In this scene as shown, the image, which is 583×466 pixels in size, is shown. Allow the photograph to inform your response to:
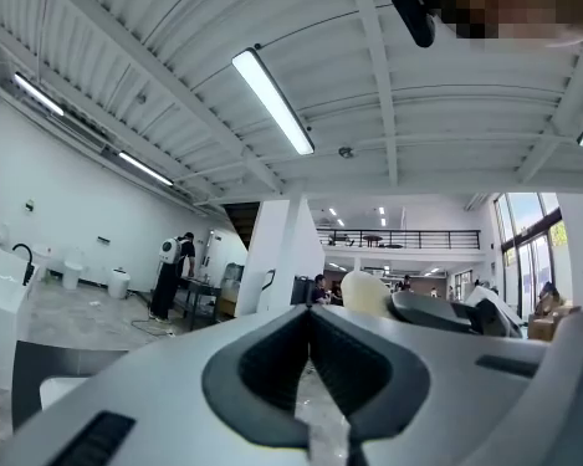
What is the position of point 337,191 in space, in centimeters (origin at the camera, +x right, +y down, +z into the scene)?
(71.5, -63.6, 281.7)

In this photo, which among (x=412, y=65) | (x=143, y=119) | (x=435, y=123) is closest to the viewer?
(x=412, y=65)

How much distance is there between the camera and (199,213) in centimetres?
503.7

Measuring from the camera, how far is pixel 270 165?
2.929 m

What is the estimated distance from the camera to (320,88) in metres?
1.435

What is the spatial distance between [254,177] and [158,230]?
10.032 feet

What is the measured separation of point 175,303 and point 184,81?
3735 millimetres

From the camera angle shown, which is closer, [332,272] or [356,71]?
[356,71]

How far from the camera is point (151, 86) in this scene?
155.2cm

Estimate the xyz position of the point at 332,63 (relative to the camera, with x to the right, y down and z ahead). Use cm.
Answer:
(32.2, -137.9, 116.5)

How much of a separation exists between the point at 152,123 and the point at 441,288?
304.91 inches

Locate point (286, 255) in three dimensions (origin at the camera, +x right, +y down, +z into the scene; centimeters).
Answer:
(-7.9, 35.4, 295.6)

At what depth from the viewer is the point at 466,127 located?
4.317 feet

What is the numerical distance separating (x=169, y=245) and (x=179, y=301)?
1.227 meters

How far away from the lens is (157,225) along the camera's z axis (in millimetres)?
4301

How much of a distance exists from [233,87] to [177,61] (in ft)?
2.128

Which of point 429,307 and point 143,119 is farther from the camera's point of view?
point 143,119

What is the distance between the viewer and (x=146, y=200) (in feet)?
13.081

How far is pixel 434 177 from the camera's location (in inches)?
84.36

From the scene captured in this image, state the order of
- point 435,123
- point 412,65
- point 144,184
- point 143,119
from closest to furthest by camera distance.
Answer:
point 412,65 < point 435,123 < point 143,119 < point 144,184

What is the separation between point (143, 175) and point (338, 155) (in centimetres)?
440.4

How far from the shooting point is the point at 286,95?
1573 millimetres

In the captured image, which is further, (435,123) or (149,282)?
(149,282)
